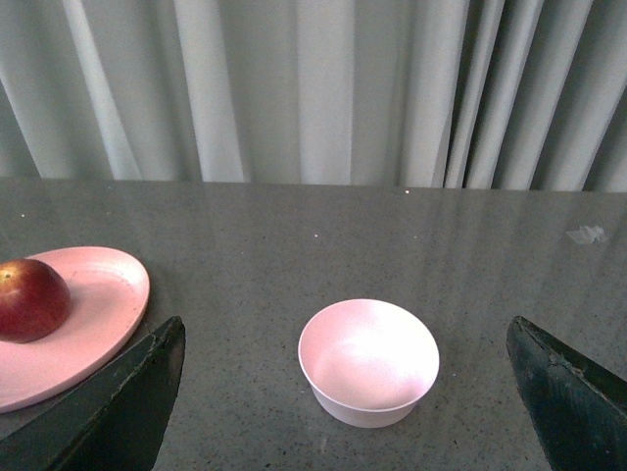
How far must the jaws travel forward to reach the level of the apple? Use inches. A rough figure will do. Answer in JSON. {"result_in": 9}
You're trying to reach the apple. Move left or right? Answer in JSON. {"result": "left"}
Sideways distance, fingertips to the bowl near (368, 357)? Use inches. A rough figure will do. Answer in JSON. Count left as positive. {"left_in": -2}
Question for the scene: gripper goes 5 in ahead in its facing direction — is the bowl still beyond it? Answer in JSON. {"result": true}
